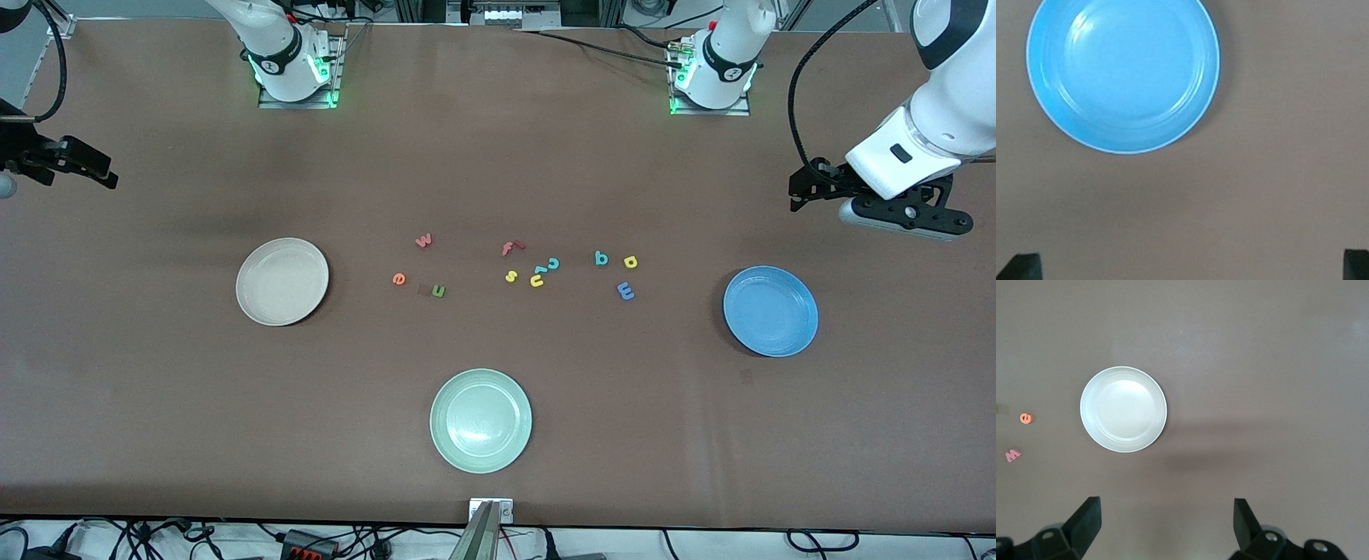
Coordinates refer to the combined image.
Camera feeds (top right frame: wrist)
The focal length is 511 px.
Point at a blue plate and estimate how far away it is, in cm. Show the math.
Pixel: (1122, 55)
Edges: (1026, 57), (1219, 57)
Apparent size = 1219 - 1026 = 193 px
True size ~ 19.7 cm
Distance from the camera = focal length * true size / apparent size = 511 * 19.7 / 193 = 52.2 cm
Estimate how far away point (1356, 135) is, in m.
0.549
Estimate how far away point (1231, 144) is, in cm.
55.3
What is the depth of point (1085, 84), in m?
0.541
